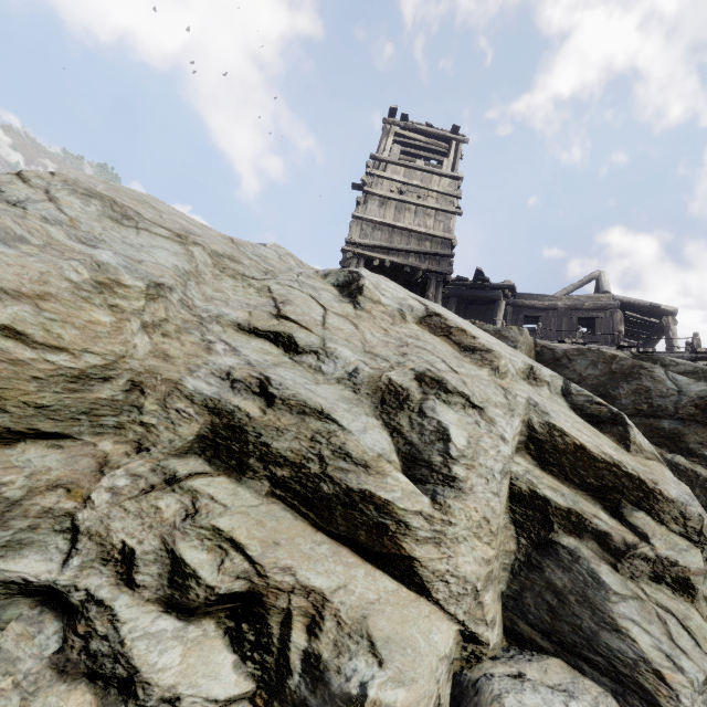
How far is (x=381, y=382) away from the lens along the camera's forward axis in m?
3.10

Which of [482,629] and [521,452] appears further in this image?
[521,452]

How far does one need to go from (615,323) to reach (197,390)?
19226 mm

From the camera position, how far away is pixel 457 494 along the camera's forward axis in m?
2.73

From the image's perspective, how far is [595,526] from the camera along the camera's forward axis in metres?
3.26

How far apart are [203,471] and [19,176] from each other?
270 cm

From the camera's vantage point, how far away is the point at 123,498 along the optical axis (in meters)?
2.17

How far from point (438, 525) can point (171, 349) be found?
7.76ft

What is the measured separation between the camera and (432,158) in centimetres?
1491

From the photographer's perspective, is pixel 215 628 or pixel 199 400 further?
pixel 199 400

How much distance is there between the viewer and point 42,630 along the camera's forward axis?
193cm

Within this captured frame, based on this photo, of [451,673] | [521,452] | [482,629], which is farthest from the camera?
[521,452]

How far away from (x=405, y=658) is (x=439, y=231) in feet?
40.3

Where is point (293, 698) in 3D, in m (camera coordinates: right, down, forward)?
(-0.34, 1.96, 2.00)

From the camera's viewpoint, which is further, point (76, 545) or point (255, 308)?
point (255, 308)

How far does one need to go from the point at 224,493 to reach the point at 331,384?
1178mm

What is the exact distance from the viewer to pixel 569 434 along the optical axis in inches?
135

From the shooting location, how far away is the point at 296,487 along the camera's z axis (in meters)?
2.50

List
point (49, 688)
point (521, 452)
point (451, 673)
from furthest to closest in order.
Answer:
1. point (521, 452)
2. point (451, 673)
3. point (49, 688)

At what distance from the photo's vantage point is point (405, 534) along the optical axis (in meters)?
2.47

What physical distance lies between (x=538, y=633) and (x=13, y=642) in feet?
12.0

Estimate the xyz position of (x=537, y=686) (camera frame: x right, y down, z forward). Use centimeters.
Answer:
(126, 229, 243)

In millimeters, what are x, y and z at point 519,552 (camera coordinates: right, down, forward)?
(1556, 1866, 3309)
